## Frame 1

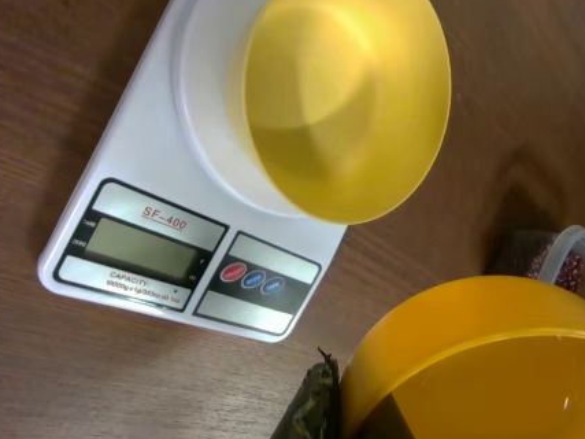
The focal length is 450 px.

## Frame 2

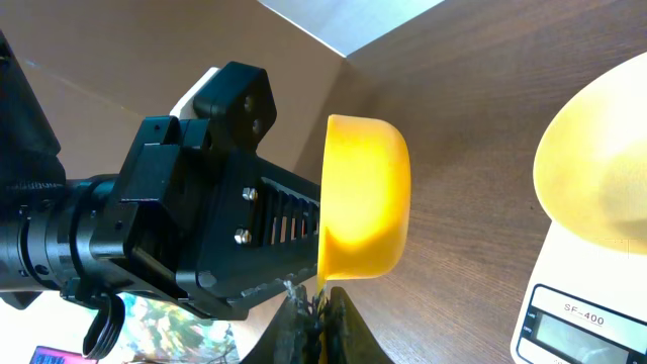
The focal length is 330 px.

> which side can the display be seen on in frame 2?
Right
